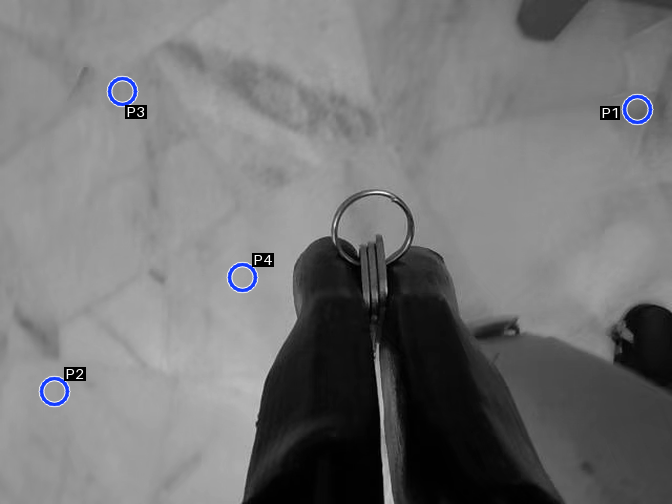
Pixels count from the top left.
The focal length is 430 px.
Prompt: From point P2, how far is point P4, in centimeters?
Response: 44.0 cm or so.

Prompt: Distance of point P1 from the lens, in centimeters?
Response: 61.4 cm.

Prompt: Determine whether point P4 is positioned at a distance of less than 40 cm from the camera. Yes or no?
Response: no

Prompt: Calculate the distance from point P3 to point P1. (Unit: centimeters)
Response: They're about 84.2 cm apart.

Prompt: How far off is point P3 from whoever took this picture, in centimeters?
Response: Close to 75.8 cm.

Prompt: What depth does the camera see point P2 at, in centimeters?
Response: About 79.1 cm from the camera.

